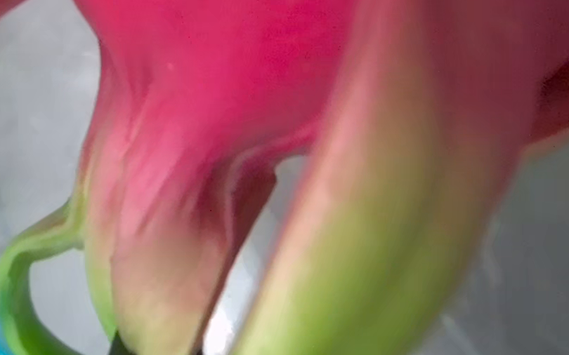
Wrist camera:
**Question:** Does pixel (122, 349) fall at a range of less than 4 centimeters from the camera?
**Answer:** no

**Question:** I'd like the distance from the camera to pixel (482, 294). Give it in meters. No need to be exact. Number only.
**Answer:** 0.20

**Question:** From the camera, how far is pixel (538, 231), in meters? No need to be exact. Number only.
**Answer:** 0.20

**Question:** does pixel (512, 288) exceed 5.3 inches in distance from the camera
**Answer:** yes

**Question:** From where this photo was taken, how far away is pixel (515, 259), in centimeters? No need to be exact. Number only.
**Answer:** 20

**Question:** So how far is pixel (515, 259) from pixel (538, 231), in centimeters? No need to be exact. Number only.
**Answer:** 1

